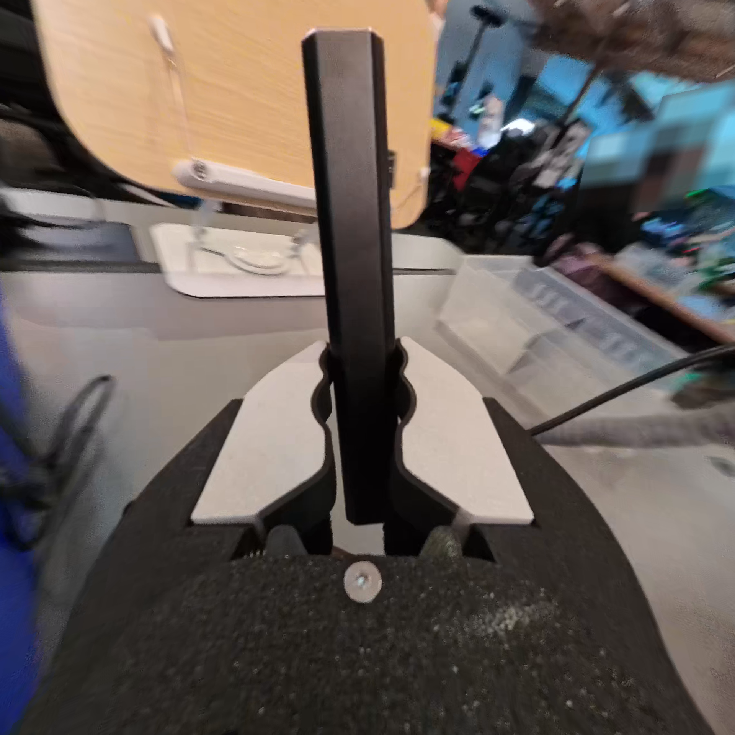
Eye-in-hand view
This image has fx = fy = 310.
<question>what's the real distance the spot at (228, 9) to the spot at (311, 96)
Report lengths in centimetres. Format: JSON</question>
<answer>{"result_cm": 26.4}</answer>
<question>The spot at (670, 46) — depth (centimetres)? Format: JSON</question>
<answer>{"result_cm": 447.1}</answer>
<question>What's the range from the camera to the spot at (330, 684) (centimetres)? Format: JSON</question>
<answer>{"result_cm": 3.9}</answer>
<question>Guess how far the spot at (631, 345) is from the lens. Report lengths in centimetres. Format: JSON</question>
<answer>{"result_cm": 46.2}</answer>
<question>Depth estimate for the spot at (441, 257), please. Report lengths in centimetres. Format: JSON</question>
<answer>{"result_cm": 71.2}</answer>
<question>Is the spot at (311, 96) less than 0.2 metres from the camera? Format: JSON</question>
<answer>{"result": true}</answer>
